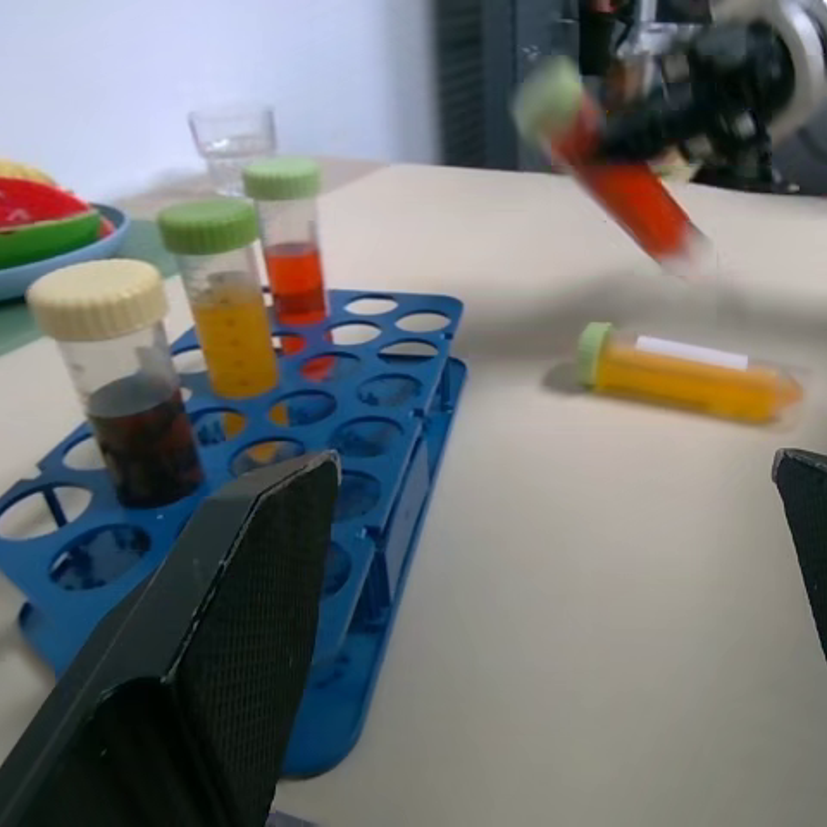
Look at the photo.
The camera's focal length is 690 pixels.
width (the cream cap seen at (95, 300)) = 0.03 meters.
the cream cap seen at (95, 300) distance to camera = 0.18 meters.
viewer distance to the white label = 0.36 meters.
